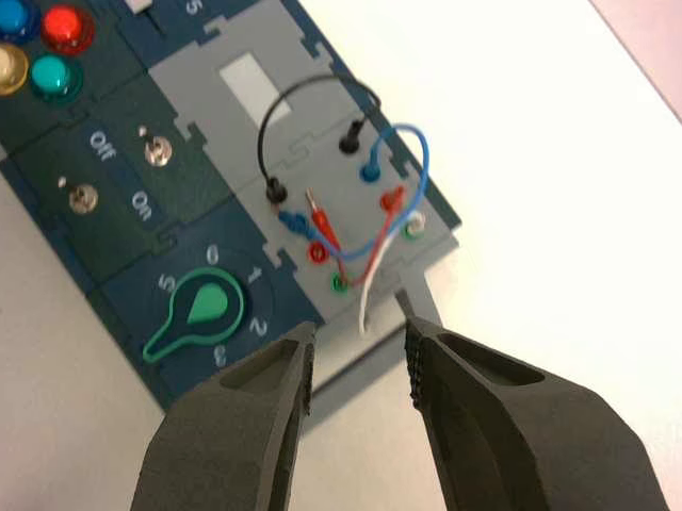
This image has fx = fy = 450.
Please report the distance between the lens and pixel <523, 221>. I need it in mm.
384

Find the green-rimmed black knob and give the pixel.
<207, 305>

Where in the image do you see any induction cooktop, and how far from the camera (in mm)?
not found

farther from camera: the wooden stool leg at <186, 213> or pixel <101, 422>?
not in the image

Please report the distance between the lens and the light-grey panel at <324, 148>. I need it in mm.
289

